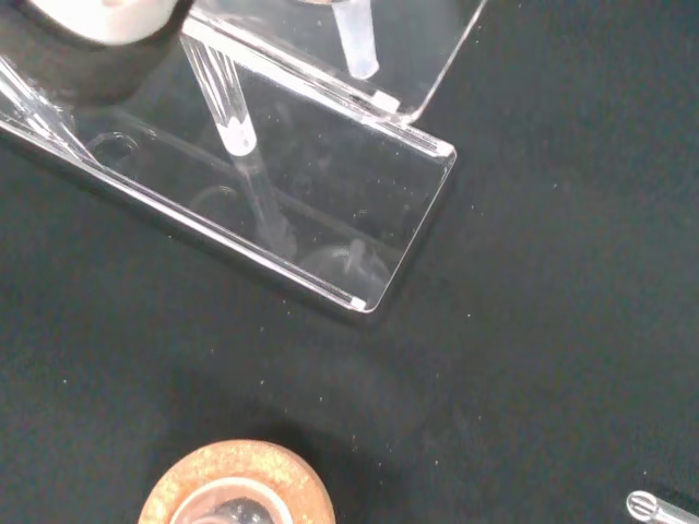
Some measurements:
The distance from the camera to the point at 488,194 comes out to 338 mm.
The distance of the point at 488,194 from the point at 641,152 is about 82 mm.
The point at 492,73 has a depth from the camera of 358 mm.
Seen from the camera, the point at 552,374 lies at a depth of 312 mm.
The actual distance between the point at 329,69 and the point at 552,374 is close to 194 mm.
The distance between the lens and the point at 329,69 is 359 mm.
